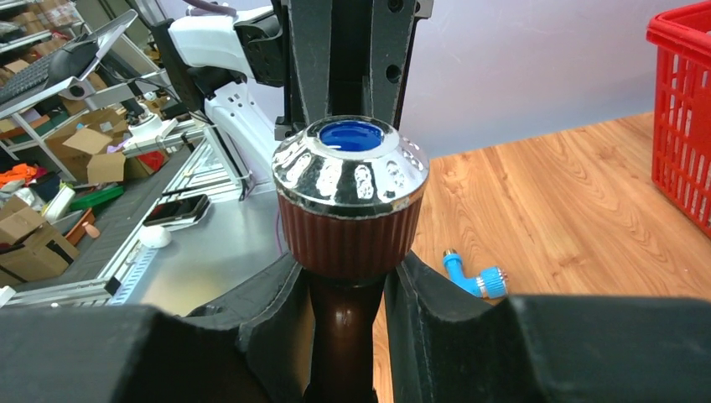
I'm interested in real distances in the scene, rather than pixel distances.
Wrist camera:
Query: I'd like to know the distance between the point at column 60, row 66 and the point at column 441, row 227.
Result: 681 millimetres
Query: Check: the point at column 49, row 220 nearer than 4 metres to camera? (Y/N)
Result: Y
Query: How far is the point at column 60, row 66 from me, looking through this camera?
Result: 586 millimetres
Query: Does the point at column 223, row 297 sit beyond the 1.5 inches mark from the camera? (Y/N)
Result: Y
